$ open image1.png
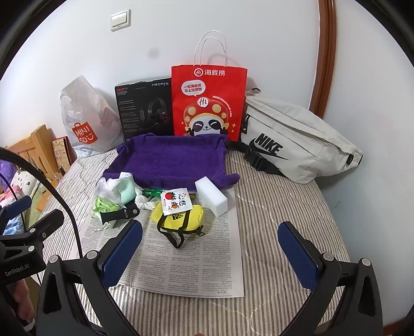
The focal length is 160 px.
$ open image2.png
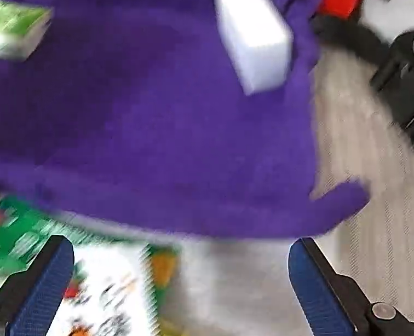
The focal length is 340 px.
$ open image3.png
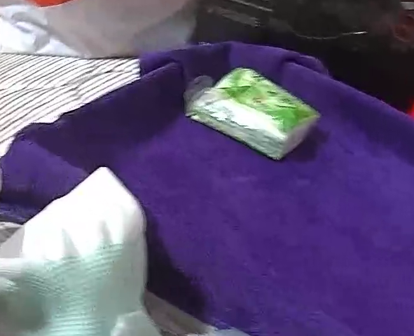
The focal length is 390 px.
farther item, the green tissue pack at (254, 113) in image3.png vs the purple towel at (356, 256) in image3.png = the green tissue pack
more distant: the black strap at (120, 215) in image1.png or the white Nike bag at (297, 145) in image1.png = the white Nike bag
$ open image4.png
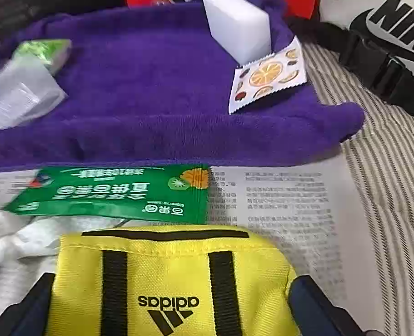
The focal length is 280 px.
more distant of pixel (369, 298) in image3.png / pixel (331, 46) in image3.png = pixel (331, 46) in image3.png
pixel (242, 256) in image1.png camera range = 10.7 in
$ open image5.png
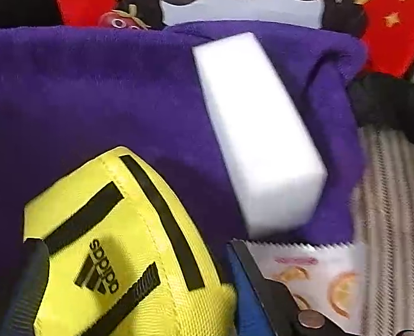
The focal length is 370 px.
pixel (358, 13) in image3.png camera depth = 10.9 in
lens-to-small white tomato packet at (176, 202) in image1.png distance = 13.0 in
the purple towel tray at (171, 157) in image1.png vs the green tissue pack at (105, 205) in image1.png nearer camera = the green tissue pack
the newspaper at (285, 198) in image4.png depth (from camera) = 6.4 in
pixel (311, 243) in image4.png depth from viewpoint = 5.7 in
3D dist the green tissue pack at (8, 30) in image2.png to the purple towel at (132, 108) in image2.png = 5.5 in
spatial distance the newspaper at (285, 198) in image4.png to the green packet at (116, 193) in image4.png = 3.9 in
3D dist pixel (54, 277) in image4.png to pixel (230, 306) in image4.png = 2.8 in
